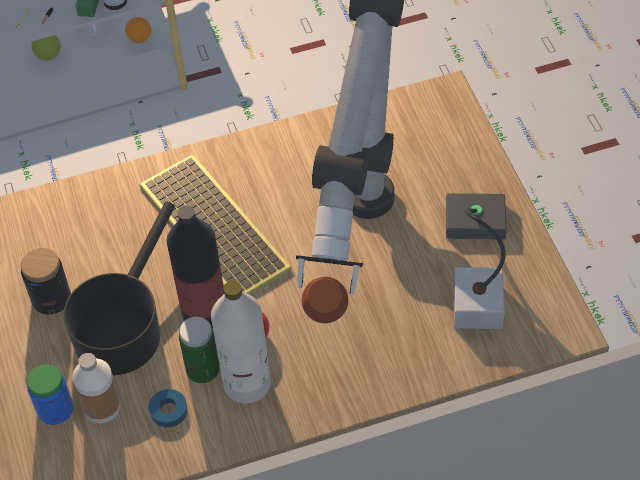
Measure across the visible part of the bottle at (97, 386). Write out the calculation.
Real span ≈ 6.6 cm
Edges: (77, 393), (113, 381)
Apparent span = √((113 - 77)² + (393 - 381)²) = 38 px
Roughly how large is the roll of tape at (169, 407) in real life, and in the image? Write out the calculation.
Real span ≈ 6.9 cm
Edges: (149, 412), (186, 403)
Apparent span = √((186 - 149)² + (412 - 403)²) = 38 px
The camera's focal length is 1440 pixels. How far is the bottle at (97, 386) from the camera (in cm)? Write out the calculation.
Distance from the camera = focal length × real span / apparent span = 1440 × 6.6 / 38 = 250.1 cm
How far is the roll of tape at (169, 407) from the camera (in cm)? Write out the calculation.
Distance from the camera = focal length × real span / apparent span = 1440 × 6.9 / 38 = 261.5 cm
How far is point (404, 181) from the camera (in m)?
2.928
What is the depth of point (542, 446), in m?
2.377
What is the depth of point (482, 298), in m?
2.680
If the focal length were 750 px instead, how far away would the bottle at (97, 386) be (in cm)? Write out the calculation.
Distance from the camera = focal length × real span / apparent span = 750 × 6.6 / 38 = 130.3 cm
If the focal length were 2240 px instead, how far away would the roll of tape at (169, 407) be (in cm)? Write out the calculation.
Distance from the camera = focal length × real span / apparent span = 2240 × 6.9 / 38 = 406.7 cm
